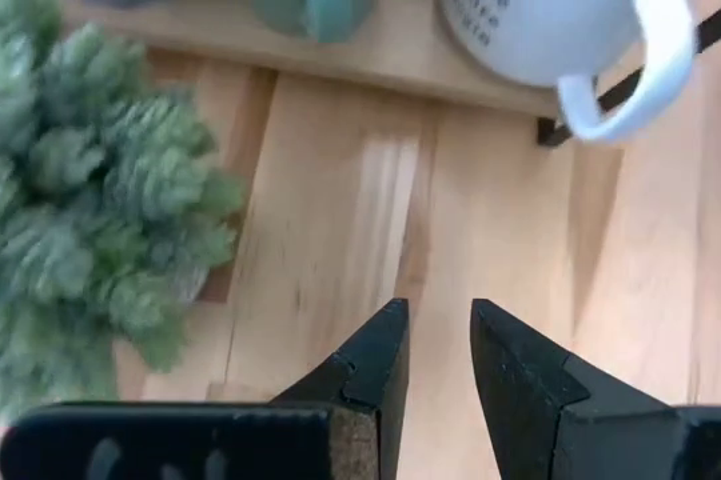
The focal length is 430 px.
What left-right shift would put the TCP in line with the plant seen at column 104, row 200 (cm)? Left 10.6 cm.
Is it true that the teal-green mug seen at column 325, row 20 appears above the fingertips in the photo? Yes.
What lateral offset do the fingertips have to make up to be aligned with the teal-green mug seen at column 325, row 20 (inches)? Left 1.5 in.
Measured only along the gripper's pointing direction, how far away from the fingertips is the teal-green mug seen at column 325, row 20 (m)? 0.063 m.
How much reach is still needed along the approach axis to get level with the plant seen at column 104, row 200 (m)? 0.035 m.
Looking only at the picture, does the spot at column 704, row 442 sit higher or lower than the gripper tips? Lower.
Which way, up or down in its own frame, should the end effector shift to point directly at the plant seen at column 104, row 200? Up.
